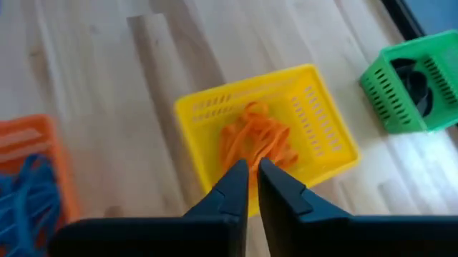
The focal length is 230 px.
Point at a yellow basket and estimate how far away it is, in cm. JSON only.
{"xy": [290, 88], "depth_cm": 26.9}
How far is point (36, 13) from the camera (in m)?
0.251
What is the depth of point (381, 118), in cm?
31.0
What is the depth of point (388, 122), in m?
0.301
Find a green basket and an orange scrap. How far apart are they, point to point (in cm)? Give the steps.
Green basket: at (433, 49), depth ≈ 34.1 cm
Orange scrap: at (255, 135), depth ≈ 24.3 cm
Gap across the image ≈ 30.1 cm
Depth gap = 34.1 − 24.3 = 9.8 cm
Total distance = √(gap across the image² + depth gap²) = √(30.1² + 9.8²) = 31.7 cm
